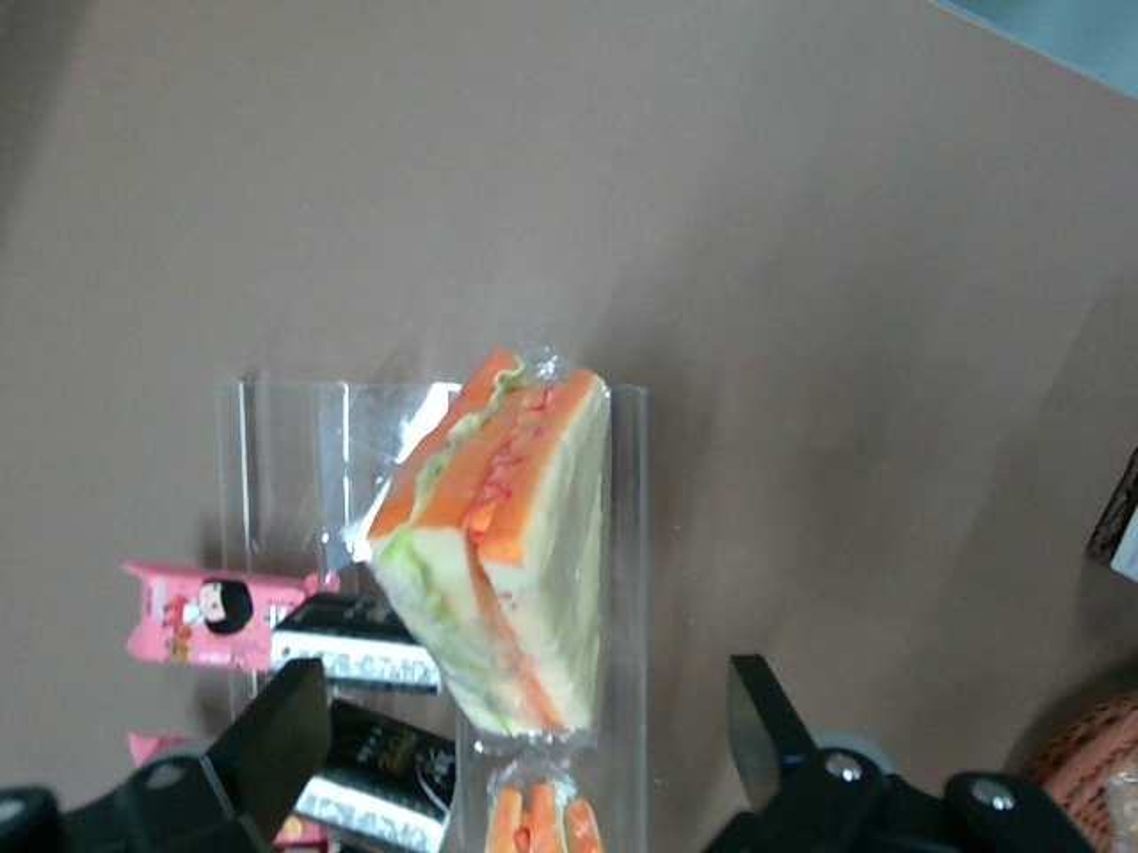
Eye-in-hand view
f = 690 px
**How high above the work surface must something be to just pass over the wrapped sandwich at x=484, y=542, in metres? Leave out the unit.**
0.26

